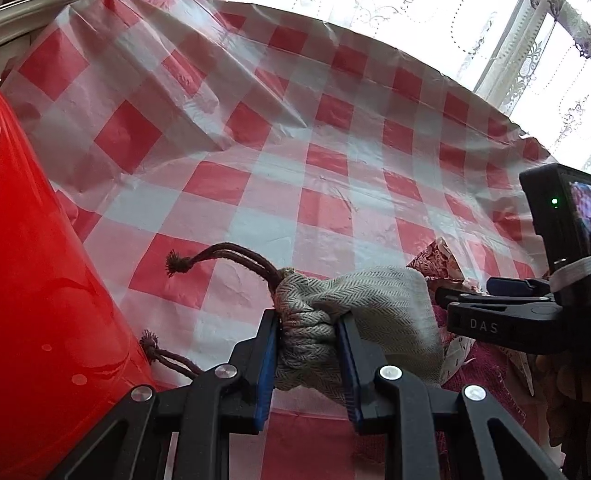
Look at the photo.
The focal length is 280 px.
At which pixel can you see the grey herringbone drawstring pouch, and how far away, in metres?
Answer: column 375, row 307, 0.120 meters
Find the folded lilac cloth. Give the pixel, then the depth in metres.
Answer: not in the image
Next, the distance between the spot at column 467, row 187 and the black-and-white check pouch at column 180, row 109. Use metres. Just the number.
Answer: black-and-white check pouch not found
